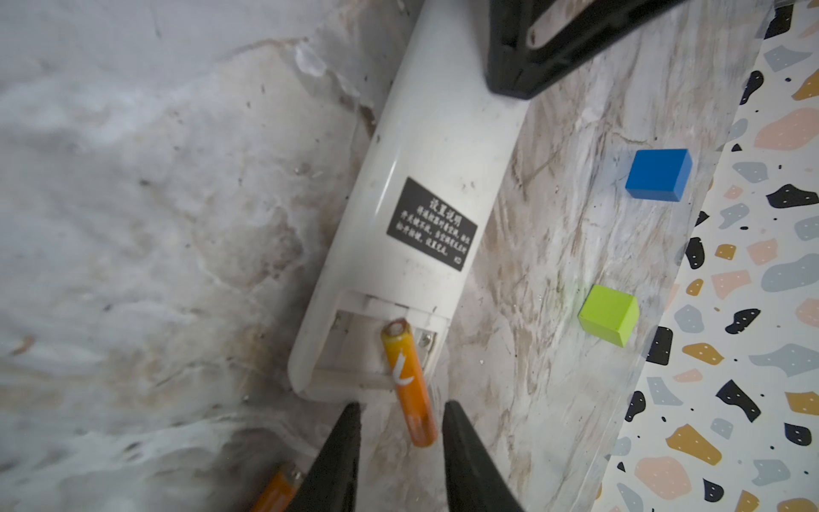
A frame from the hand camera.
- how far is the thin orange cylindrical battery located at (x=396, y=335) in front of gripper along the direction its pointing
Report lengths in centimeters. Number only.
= 0.9
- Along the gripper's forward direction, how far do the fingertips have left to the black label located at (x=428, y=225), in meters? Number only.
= 0.023
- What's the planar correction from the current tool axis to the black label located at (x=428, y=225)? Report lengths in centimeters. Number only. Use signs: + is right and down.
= (0.9, -5.4)
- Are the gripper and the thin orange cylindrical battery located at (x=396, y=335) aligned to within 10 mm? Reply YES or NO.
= NO.
